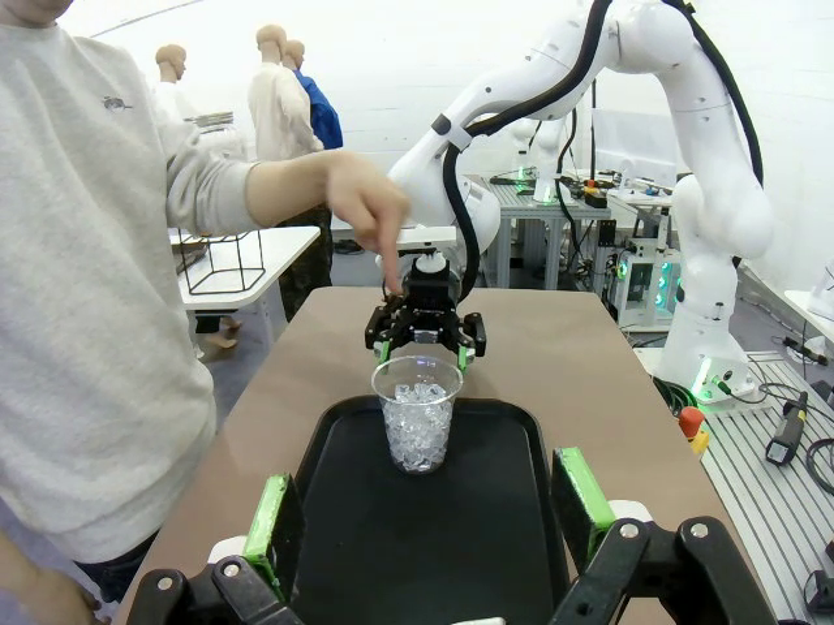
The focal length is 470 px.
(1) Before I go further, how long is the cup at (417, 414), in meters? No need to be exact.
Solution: 0.12 metres.
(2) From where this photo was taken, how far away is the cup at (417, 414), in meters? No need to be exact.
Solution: 0.45 metres.
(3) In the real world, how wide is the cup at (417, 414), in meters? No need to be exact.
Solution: 0.07 metres.
